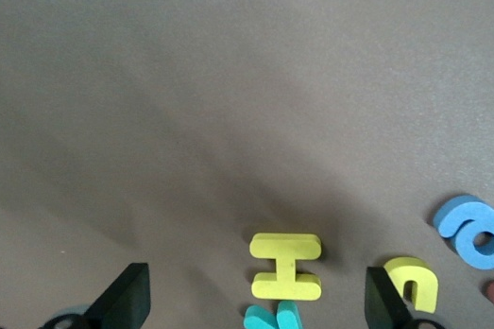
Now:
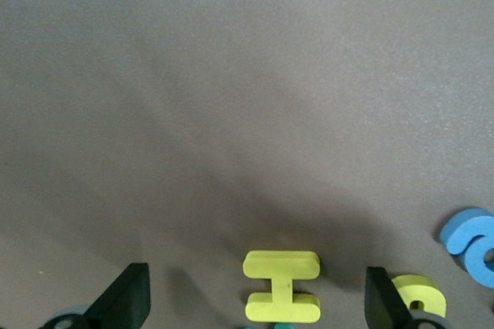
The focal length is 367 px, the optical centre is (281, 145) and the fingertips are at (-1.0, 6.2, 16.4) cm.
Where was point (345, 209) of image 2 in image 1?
[345, 195]
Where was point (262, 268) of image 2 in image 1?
[267, 249]
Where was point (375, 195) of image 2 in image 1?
[373, 182]
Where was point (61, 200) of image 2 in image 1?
[72, 185]
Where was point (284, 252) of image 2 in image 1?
[288, 235]
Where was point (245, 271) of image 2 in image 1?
[251, 252]
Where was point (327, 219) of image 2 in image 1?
[328, 204]
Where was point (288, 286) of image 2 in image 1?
[291, 266]
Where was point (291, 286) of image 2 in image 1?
[294, 266]
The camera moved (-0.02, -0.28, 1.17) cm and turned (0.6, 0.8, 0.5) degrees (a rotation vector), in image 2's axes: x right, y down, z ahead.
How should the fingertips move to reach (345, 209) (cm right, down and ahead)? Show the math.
Match in image 1: (345, 195)
Lens distortion: small
Corrected for the turn = (345, 195) rotated by (-0.6, -0.8, -0.5) degrees = (340, 198)
Shift in y = 198 - 209 = -11 px
Pixels from centre = 198 - 145 = 53 px
Depth = (focal length * move down - pixels from centre * move ahead) / shift = (367 * (-0.28) - 53 * 1.17) / (-11) = (-102.76 - 62.01) / (-11) = -164.77 / (-11) = 15.0 cm
Right of the camera = (x - centre x) * depth / focal length = (345 - 281) * 15.0 / 367 = 2.6 cm
Down from the camera = (y - centre y) * depth / focal length = (209 - 145) * 15.0 / 367 = 2.6 cm
From the fingertips = (right, down, depth) - fingertips = (2.6, 2.6, 15.0) - (-1.0, 6.2, 16.4) = (3.6, -3.6, -1.4) cm
Between the fingers? no
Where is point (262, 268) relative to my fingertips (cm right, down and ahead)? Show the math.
Match in image 1: (267, 249)
Lens distortion: small
Corrected for the turn = (267, 249) rotated by (-0.6, -0.8, -0.5) degrees = (263, 253)
Shift in y = 253 - 268 = -15 px
Pixels from centre = 253 - 145 = 108 px
Depth = (focal length * move down - pixels from centre * move ahead) / shift = (367 * (-0.28) - 108 * 1.17) / (-15) = (-102.76 - 126.36) / (-15) = -229.12 / (-15) = 15.3 cm
Right of the camera = (x - centre x) * depth / focal length = (262 - 281) * 15.3 / 367 = -0.8 cm
Down from the camera = (y - centre y) * depth / focal length = (268 - 145) * 15.3 / 367 = 5.1 cm
From the fingertips = (right, down, depth) - fingertips = (-0.8, 5.1, 15.3) - (-1.0, 6.2, 16.4) = (0.2, -1.1, -1.1) cm
Between the fingers? maybe
